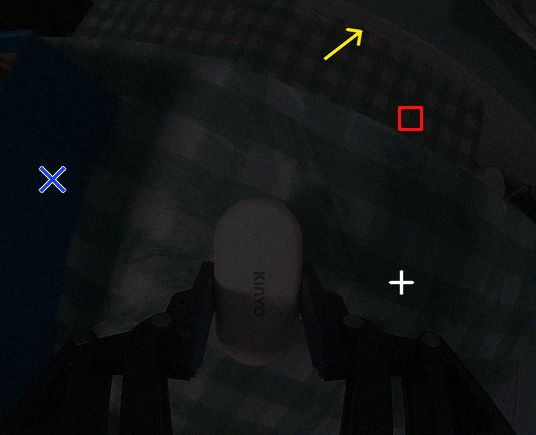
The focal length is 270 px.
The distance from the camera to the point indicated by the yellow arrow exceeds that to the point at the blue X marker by 34.9 cm.
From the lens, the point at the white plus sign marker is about 17.6 cm away.
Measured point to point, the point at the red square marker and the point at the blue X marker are 62.9 cm apart.
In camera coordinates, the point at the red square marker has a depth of 51.0 cm.
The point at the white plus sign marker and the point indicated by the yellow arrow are 57.9 cm apart.
